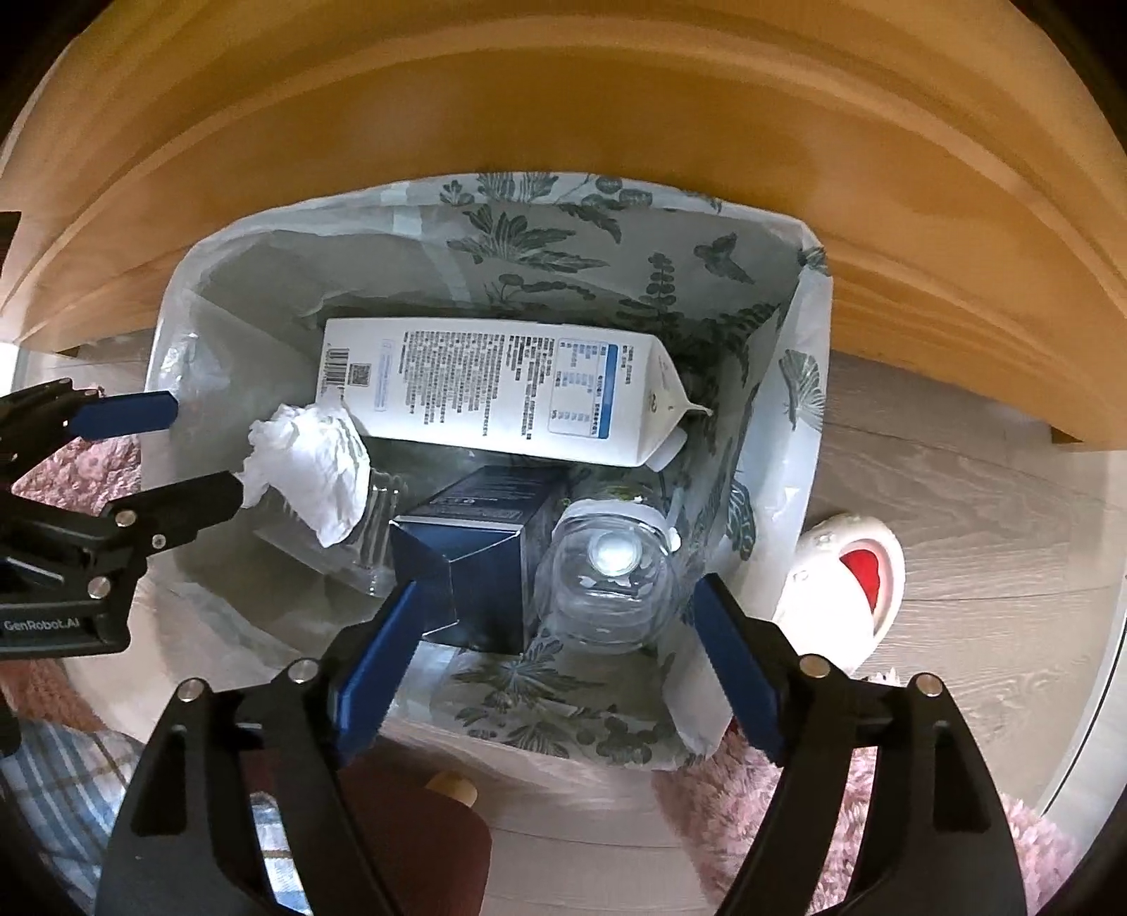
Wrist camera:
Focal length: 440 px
### quick one: in the image, would the dark blue box seen at 471,545 go down or up to get to the leaf-printed bag seen at 733,284?
up

### Going by the image alone, is the leaf-printed bag seen at 733,284 on the right or the left of the dark blue box seen at 471,545?
right

### The gripper's maximum opening is 10 cm. Is the white carton seen at 569,392 narrow enough to go between the fingers? (Y/N)
Y

### Tell me the move, in the camera's own directions (left/right, up/down, forward/back), that brings the white carton seen at 569,392 to where the leaf-printed bag seen at 733,284 is. I need it in centimeters.
right by 6.5 cm; up by 3.6 cm; back by 6.4 cm

